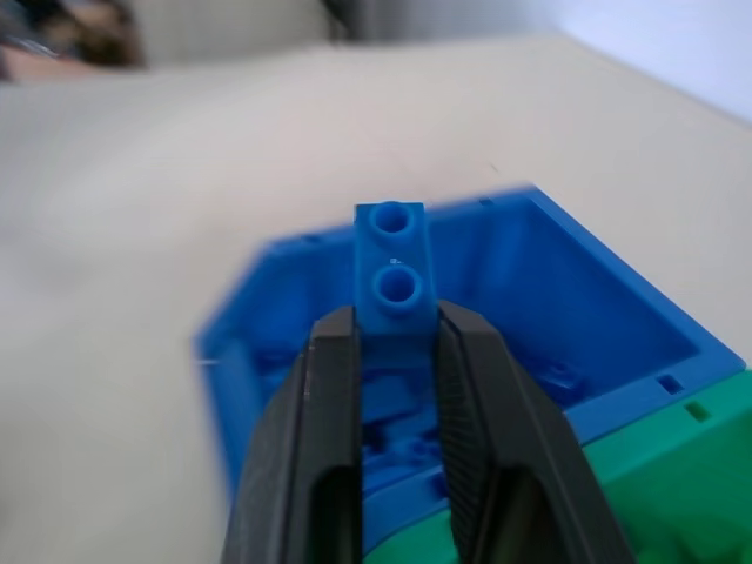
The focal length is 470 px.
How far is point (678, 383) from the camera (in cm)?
14.3
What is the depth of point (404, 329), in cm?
8.8
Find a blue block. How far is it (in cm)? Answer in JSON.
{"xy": [395, 294], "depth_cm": 9.4}
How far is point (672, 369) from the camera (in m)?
0.146
